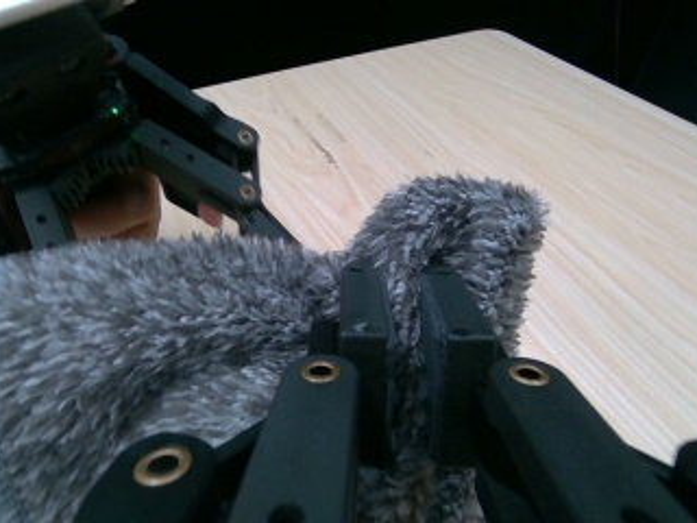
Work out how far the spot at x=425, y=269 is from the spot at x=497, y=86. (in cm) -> 48.0
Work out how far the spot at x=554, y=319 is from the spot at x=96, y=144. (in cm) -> 25.8
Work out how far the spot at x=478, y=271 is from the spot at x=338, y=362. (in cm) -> 4.9
